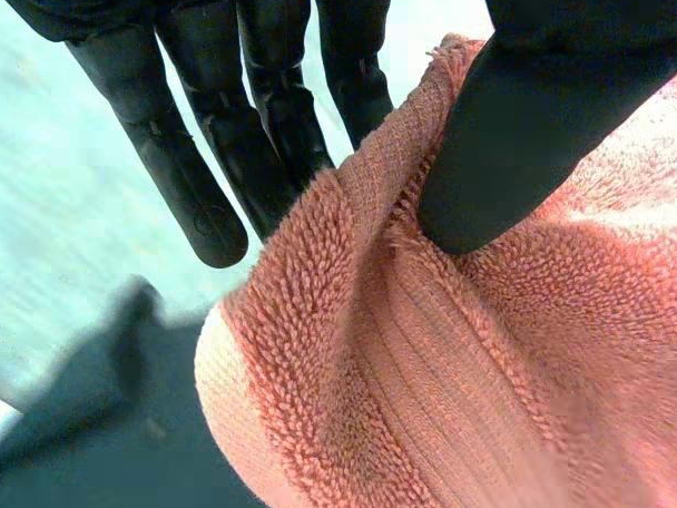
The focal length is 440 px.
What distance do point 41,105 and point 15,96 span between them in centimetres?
2.6

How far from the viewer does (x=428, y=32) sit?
2.213ft

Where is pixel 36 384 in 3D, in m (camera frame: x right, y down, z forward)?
(-0.400, 0.173, 0.570)

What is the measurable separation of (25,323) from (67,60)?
1.078 feet

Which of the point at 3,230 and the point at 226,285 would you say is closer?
the point at 3,230

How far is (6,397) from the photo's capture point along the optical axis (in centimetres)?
56.0

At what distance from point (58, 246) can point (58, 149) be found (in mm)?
120

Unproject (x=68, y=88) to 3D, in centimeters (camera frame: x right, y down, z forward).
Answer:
(-32.0, -19.6, 51.5)

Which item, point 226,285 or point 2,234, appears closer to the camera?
point 2,234

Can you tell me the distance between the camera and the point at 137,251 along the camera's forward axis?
22.95 inches

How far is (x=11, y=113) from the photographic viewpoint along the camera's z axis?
1.639ft

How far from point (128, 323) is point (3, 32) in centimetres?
38.8

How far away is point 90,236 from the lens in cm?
55.8

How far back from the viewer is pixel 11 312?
0.542 m

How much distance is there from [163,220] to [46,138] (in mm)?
161

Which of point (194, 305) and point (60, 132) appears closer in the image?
point (60, 132)

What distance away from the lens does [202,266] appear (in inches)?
24.36

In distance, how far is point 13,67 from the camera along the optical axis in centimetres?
49.2

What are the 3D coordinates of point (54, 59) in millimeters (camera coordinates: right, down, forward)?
(-330, -225, 504)

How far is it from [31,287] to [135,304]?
282 mm

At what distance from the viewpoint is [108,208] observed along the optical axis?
1.833 feet
